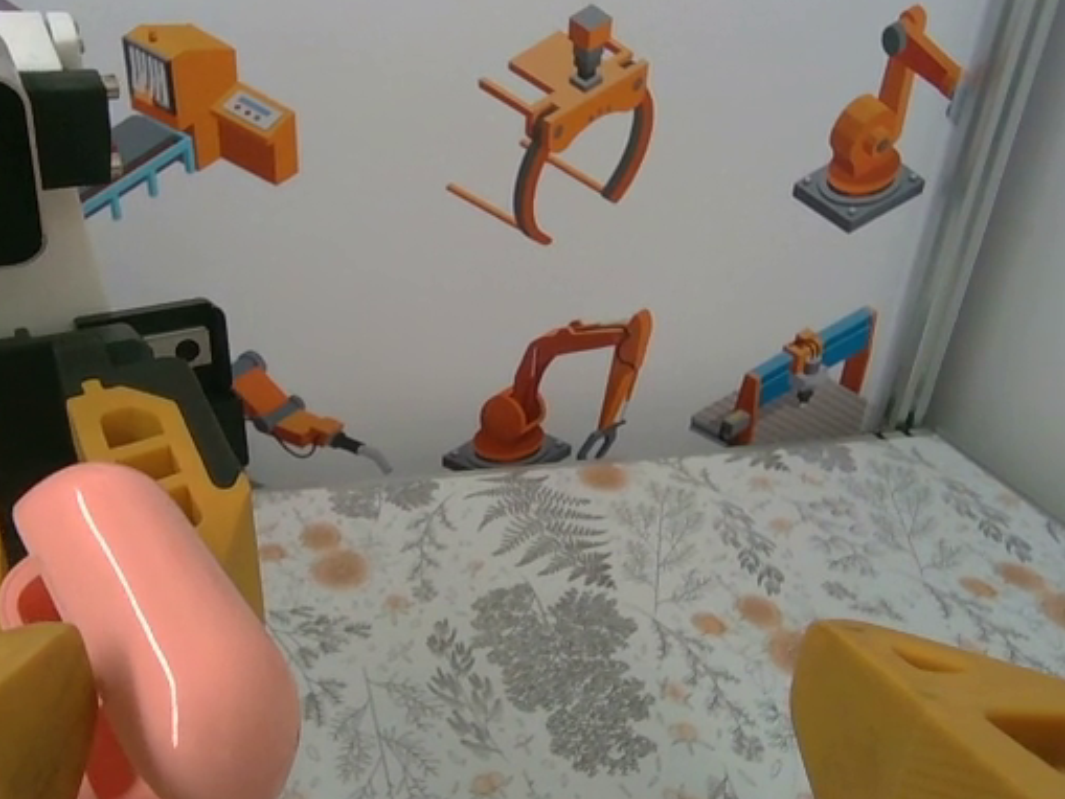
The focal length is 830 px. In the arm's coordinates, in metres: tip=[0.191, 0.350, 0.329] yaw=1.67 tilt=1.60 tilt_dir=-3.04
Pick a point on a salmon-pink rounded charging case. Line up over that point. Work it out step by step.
Salmon-pink rounded charging case: at (193, 754)
Where the gripper would land: below the picture
Gap right in the picture ≈ -0.029 m
Gap up in the picture ≈ -0.004 m
Picture right, in the arm's axes = (cos(yaw), sin(yaw)) = (cos(1.67), sin(1.67)) = (-0.099, 0.995)
Picture up, in the arm's axes = (-sin(yaw), cos(yaw)) = (-0.995, -0.099)
Move = gap right × picture right + gap up × picture up = -0.029 × (-0.099, 0.995) + (-0.004) × (-0.995, -0.099) = (0.007, -0.028) m
New position = tip + move = (0.191, 0.350) + (0.007, -0.028) = (0.198, 0.322) m
Length of the move = √(0.007² + (-0.028)²) = 0.029 m
Lined up already (within 0.02 m)? 0.029 ≥ 0.02, so no
